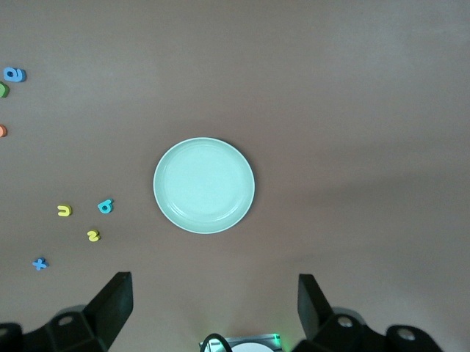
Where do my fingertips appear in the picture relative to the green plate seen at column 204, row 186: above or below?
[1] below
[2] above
[1] below
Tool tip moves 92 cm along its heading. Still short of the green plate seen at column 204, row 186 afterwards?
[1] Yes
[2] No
[2] No
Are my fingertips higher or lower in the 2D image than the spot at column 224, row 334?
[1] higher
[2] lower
[1] higher
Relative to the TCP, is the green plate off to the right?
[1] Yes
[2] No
[2] No
